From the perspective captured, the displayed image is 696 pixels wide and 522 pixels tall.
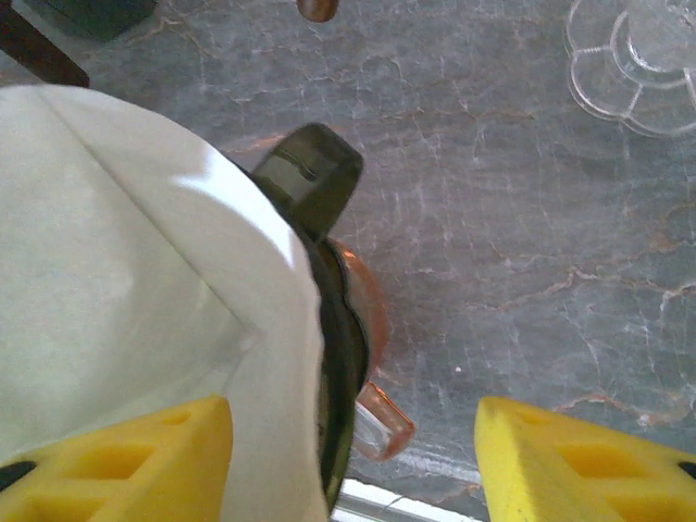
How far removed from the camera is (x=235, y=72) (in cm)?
26.0

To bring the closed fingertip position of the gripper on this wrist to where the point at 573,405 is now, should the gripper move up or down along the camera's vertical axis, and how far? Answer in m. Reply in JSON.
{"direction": "down", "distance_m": 0.043}

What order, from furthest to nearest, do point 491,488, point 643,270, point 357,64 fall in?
point 357,64
point 643,270
point 491,488

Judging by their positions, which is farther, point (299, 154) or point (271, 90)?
point (271, 90)

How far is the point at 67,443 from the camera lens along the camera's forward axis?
70mm

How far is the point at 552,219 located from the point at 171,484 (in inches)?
8.71

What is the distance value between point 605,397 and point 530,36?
201 mm

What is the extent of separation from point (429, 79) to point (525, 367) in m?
0.17

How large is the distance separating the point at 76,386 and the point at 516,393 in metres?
0.20

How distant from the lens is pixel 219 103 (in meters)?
0.26

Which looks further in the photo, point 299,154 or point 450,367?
point 450,367

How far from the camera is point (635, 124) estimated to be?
0.23 meters

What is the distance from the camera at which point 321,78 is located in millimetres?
252

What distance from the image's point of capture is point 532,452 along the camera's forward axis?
67mm

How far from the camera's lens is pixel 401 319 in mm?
238

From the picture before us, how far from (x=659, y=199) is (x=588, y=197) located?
0.04 meters

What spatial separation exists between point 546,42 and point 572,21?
0.70 inches

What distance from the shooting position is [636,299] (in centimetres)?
22.1

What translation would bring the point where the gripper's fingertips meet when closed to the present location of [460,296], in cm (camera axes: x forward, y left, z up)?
(14.1, -5.9, 1.4)

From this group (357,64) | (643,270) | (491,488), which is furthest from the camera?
(357,64)

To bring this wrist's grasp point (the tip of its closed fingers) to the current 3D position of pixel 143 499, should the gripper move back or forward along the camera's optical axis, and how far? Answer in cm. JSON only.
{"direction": "back", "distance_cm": 3.7}

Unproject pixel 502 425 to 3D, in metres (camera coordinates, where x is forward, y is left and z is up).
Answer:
(0.078, -0.028, -0.031)

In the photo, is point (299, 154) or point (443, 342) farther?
point (443, 342)

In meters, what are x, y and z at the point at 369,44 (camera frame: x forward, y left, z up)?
(0.249, -0.010, 0.126)

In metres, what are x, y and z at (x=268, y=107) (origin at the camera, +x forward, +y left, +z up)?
(0.256, 0.051, 0.091)

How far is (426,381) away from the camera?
0.23m

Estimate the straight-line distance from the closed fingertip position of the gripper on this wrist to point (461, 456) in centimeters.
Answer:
16.5
